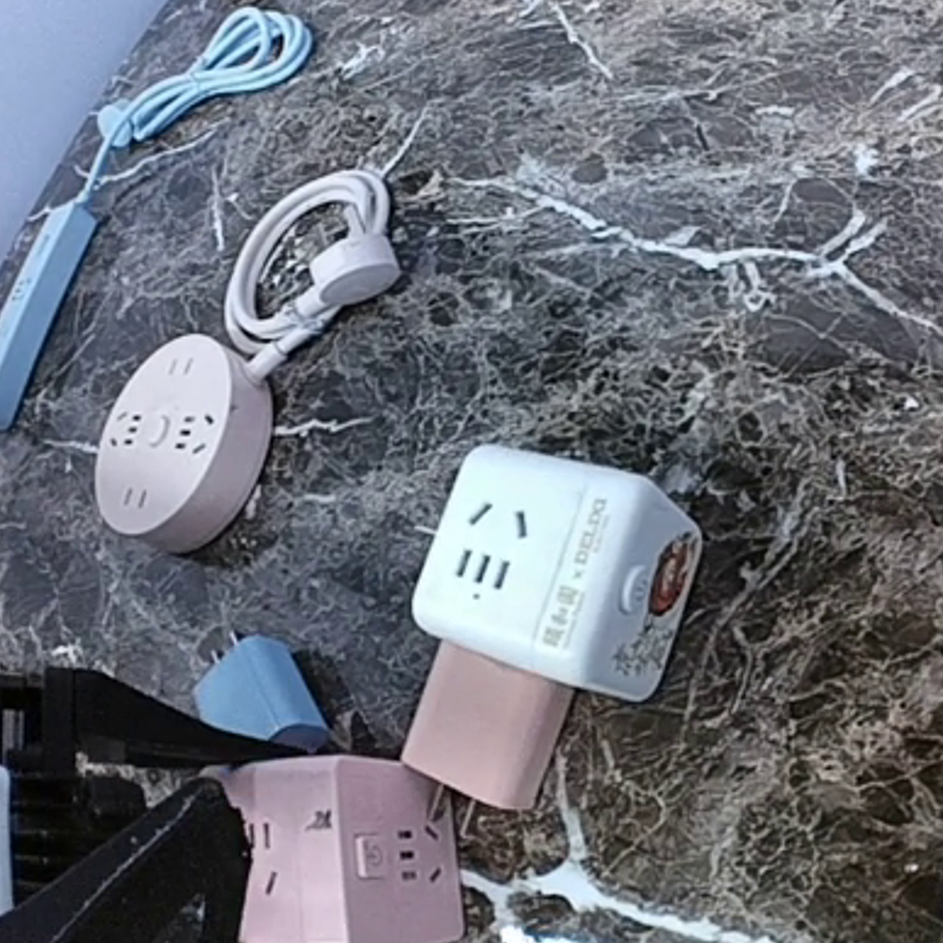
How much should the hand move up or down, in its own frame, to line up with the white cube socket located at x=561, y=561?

down 3.4 cm

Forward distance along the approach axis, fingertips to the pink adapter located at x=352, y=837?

7.1 cm

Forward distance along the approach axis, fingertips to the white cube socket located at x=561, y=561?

10.9 cm

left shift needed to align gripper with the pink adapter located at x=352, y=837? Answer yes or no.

yes

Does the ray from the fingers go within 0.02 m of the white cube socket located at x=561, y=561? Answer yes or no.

no

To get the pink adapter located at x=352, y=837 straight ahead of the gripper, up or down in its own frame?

down

